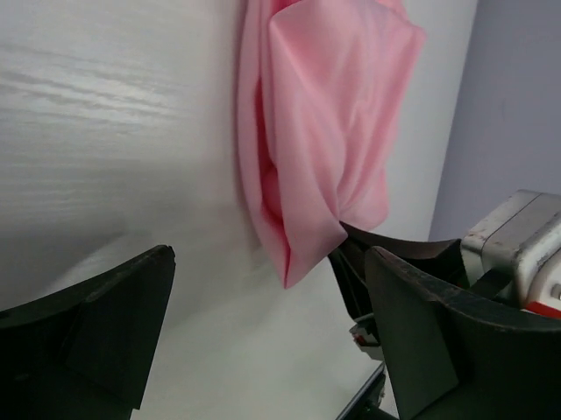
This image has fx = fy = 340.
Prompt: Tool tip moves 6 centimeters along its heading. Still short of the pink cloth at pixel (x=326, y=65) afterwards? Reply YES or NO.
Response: YES

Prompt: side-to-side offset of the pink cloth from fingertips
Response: Looks like 3.4 centimeters right.

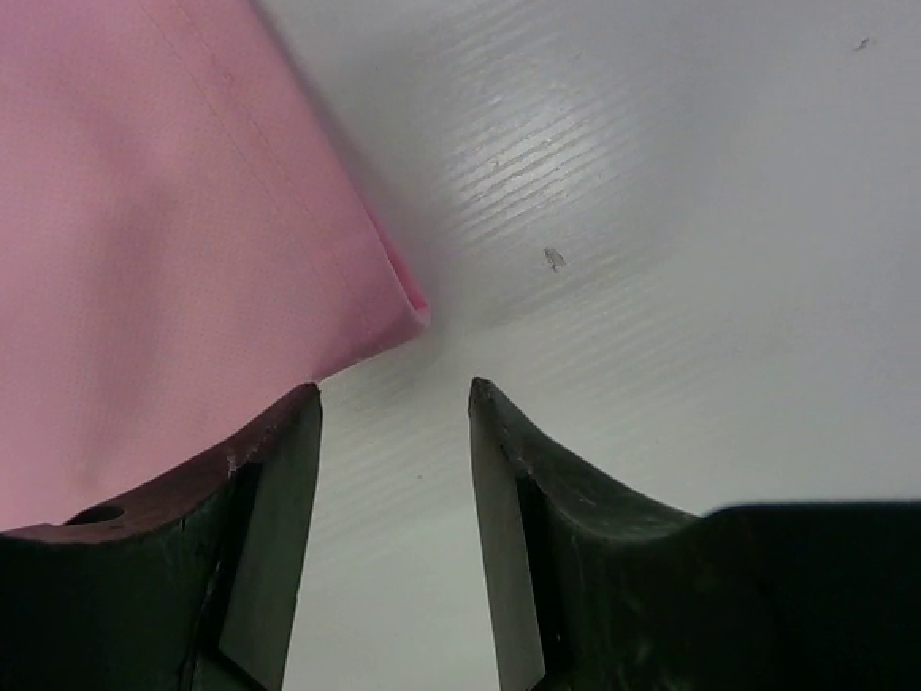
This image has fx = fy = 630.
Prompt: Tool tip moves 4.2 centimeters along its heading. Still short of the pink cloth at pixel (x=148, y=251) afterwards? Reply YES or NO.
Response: NO

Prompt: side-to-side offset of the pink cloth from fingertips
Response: Looks like 5.7 centimeters left.

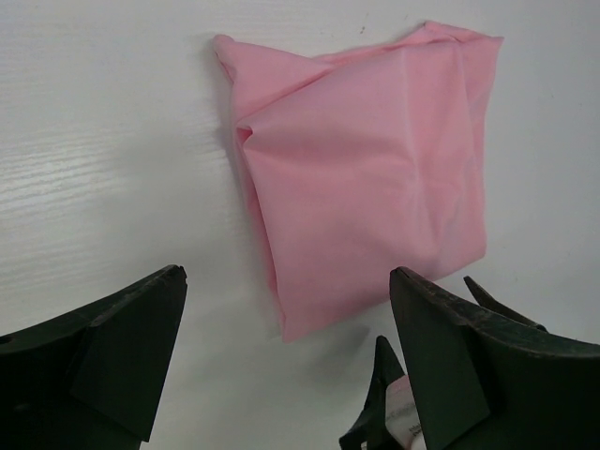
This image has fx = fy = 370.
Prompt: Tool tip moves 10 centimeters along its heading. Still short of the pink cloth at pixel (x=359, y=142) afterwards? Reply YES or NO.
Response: YES

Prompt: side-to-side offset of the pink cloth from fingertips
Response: Looks like 5.2 centimeters right.

